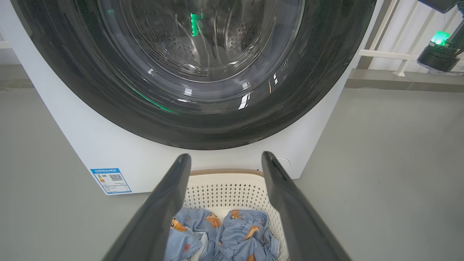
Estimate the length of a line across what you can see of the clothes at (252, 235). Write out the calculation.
Actual span ≈ 11.5 cm
Endpoints: (220, 235), (272, 235)
Apparent span = 272 − 220 = 52 px
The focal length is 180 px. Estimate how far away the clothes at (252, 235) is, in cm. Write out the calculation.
Distance from the camera = focal length × actual span ÷ apparent span = 180 × 11.5 ÷ 52 = 39.8 cm
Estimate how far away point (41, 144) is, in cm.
63.6
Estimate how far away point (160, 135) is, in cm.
33.4
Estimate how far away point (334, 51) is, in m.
0.272
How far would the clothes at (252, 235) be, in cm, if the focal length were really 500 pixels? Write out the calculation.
Distance from the camera = focal length × actual span ÷ apparent span = 500 × 11.5 ÷ 52 = 110.6 cm
